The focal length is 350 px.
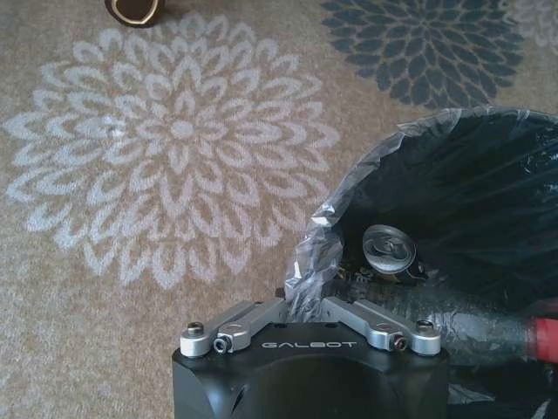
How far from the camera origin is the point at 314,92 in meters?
0.54

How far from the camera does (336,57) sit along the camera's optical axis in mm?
572

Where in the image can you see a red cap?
(544, 336)

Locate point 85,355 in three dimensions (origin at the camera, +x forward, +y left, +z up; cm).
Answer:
(38.3, 21.9, -15.9)

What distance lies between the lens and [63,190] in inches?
17.42

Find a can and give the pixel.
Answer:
(387,248)

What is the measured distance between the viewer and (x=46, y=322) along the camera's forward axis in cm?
39.0

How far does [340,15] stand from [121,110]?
16.06 inches

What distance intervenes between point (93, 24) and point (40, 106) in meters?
0.16

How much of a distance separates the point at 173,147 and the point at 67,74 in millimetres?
198

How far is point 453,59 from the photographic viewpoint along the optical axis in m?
0.60

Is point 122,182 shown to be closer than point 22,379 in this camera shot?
No

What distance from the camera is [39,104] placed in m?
0.48

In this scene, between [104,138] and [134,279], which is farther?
[104,138]

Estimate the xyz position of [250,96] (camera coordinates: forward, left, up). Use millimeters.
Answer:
(525, 45, 180)

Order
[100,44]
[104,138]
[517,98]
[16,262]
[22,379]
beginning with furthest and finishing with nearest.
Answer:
1. [517,98]
2. [100,44]
3. [104,138]
4. [16,262]
5. [22,379]

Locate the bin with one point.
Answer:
(489,200)

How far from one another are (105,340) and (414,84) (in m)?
0.59

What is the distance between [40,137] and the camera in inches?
18.22

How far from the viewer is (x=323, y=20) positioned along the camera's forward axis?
0.60 metres
